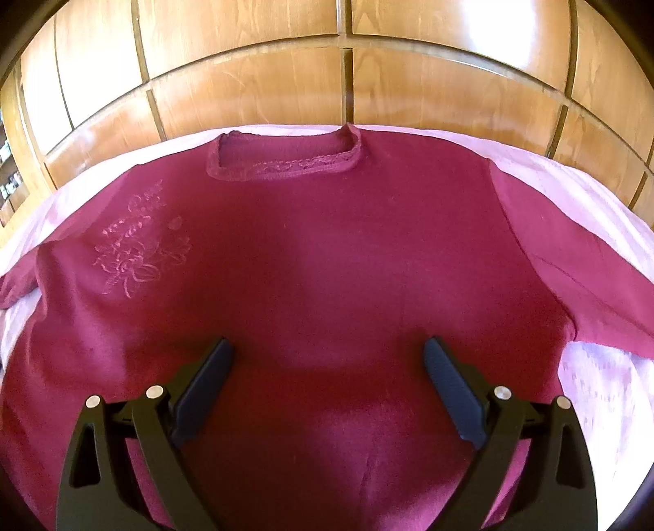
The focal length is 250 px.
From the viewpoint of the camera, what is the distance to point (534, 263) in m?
0.14

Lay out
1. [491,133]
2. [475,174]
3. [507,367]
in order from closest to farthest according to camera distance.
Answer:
[507,367], [475,174], [491,133]

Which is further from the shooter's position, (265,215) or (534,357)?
(265,215)

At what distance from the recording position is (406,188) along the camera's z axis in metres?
0.17

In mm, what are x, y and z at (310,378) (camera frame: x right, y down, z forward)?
(-8, 47, 108)

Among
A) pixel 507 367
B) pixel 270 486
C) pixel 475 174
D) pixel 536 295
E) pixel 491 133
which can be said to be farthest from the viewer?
pixel 491 133

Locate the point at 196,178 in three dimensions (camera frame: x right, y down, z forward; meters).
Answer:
(-0.124, -0.090, 0.206)

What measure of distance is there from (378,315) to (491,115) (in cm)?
40.6

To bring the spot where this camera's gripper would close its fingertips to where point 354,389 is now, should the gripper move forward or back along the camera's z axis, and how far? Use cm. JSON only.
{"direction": "back", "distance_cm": 2.6}

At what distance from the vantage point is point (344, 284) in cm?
13.5

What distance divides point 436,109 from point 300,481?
0.46m

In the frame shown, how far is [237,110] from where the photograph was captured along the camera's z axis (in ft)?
1.20

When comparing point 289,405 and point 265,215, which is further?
point 265,215

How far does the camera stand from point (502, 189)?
17.2 cm

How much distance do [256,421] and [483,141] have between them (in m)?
0.42

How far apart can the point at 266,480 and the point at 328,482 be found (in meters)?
0.03

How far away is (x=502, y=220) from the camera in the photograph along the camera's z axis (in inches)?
6.18

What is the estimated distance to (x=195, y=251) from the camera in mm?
156

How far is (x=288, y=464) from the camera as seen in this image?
0.08 m

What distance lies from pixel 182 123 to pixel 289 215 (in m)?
0.44

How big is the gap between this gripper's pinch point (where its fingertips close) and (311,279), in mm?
36

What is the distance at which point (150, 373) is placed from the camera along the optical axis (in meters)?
0.11

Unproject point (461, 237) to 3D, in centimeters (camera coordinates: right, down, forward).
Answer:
(8.8, -2.4, 14.9)

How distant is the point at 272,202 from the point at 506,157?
31.5 centimetres

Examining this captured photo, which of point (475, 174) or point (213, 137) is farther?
point (213, 137)

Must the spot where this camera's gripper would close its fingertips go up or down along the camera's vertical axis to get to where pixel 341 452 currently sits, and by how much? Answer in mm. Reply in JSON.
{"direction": "down", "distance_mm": 39}

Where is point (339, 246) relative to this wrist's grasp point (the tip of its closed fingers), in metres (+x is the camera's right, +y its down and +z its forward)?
(0.006, -0.052, 0.020)
